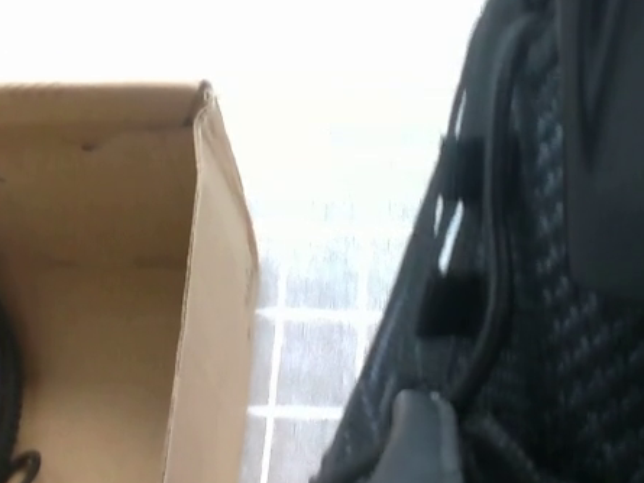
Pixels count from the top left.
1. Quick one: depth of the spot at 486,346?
12.0 cm
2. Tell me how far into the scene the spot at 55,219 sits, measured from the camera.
40.4 cm
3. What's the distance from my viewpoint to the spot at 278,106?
48.5 cm
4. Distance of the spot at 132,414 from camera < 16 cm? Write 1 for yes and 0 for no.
0
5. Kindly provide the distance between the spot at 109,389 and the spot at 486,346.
30.9 cm
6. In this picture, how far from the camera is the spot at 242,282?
38.6 cm
